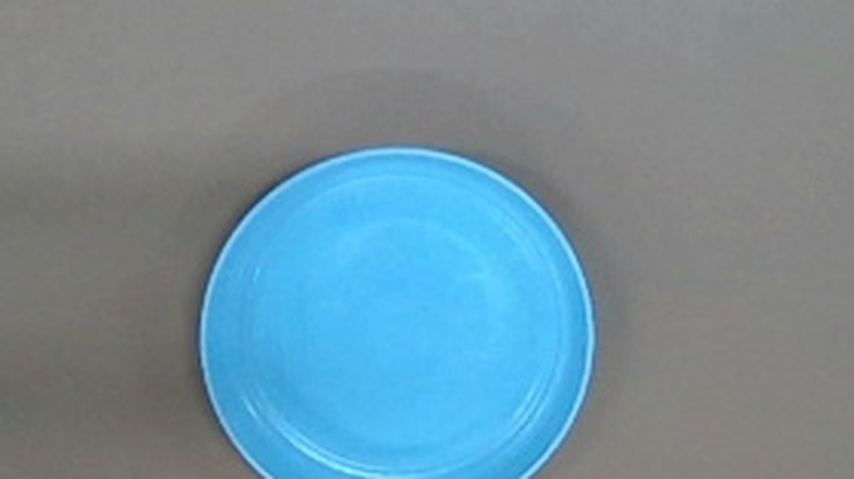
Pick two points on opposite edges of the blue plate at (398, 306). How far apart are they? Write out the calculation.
Real size ≈ 19.9 cm
Edges: (202, 338), (593, 338)
Size in pixels = 593 − 202 = 391 px
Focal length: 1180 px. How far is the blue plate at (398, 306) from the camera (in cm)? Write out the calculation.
Distance = focal length × real size ÷ size in pixels = 1180 × 19.9 ÷ 391 = 60.1 cm
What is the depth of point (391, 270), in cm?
60.8
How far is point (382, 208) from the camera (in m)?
0.600
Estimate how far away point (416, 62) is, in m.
0.586
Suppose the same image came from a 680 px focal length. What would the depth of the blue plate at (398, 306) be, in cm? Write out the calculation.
Distance = focal length × real size ÷ size in pixels = 680 × 19.9 ÷ 391 = 34.6 cm
